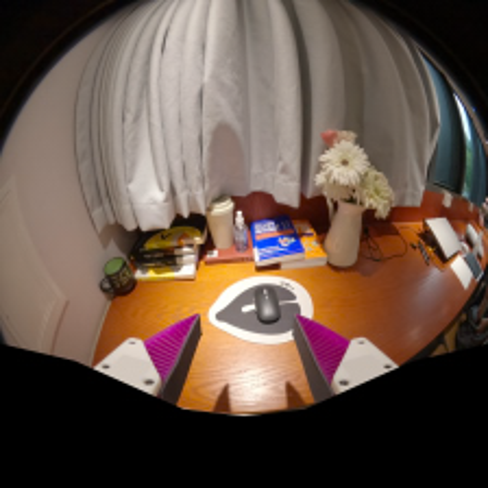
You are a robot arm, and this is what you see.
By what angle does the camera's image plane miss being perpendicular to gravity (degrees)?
52°

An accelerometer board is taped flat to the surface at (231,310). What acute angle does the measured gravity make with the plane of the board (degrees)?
89°

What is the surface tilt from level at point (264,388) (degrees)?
0°

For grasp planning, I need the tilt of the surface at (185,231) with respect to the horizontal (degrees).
3°

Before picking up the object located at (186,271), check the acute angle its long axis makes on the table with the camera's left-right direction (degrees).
1°

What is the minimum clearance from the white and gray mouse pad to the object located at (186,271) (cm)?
10.6 centimeters

